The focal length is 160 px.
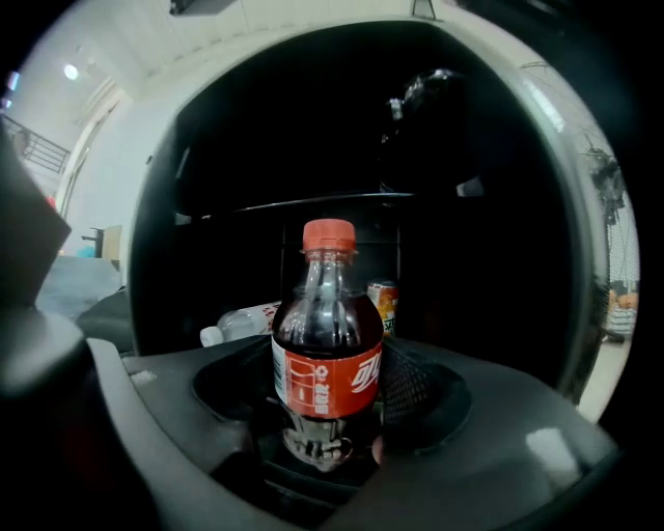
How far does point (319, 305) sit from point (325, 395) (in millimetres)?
41

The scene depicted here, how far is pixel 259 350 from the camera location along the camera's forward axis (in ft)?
0.225

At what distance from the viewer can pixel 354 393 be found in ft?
0.194

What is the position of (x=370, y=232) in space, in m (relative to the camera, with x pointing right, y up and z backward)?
(0.089, 0.062, -0.331)

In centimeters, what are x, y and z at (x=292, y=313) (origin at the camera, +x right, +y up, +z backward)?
(-1.8, -2.5, -7.1)

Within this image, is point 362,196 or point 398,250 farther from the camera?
point 398,250

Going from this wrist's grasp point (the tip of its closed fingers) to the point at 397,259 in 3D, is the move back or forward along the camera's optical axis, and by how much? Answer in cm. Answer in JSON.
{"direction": "forward", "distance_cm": 20.5}

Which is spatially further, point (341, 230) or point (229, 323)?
point (229, 323)

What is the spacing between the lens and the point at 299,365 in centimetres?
5.9

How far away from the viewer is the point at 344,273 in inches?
3.11

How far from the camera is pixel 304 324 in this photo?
0.214ft

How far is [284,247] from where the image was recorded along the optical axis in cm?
38.5

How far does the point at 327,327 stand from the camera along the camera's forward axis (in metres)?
0.063

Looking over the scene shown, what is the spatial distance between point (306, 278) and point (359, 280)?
26.7cm

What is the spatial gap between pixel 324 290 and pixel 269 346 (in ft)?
0.146

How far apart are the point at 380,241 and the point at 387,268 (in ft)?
0.196

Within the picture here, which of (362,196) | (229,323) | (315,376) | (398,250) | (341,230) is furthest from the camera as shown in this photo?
(398,250)

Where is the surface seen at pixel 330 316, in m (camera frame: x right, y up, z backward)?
(0.000, -0.024, -0.065)

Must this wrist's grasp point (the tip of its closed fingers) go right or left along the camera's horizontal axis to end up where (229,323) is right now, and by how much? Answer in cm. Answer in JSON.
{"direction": "left", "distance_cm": 14.1}

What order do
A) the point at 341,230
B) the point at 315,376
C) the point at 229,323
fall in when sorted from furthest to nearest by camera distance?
the point at 229,323
the point at 341,230
the point at 315,376

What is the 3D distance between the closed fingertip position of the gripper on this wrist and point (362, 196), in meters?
0.121

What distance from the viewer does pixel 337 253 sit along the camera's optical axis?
0.260 feet

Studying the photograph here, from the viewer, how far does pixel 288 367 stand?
2.41 inches

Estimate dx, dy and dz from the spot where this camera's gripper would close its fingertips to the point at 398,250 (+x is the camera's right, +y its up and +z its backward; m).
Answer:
(0.152, 0.076, -0.205)

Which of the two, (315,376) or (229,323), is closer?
(315,376)

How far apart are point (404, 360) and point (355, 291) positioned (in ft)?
0.132

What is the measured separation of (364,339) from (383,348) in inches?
0.86
